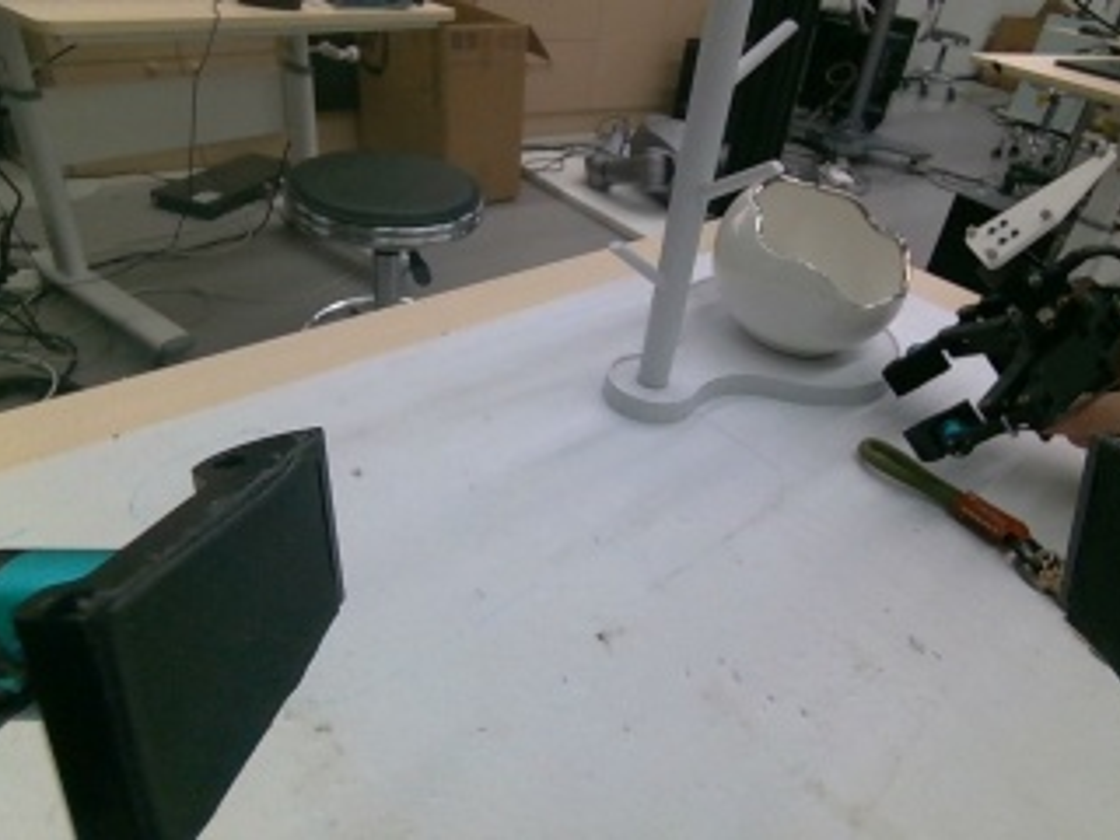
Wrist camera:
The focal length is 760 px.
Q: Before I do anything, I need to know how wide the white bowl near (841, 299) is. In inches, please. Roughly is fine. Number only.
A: 5
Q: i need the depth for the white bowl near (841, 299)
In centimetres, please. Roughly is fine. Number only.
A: 47
